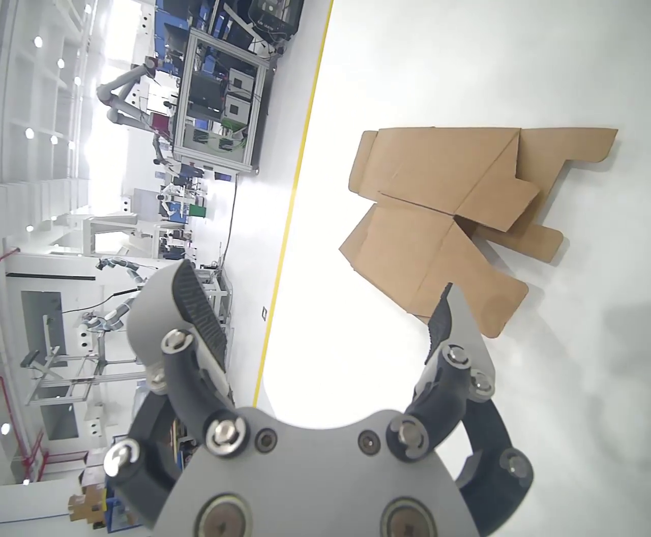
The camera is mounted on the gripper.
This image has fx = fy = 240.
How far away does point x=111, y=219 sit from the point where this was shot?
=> 265.5 inches
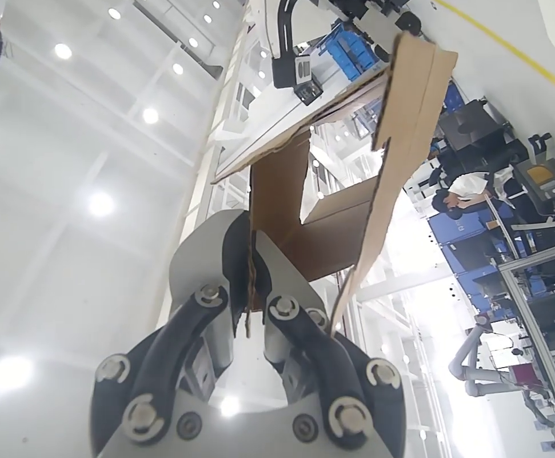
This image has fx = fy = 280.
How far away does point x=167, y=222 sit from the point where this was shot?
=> 263.7 inches
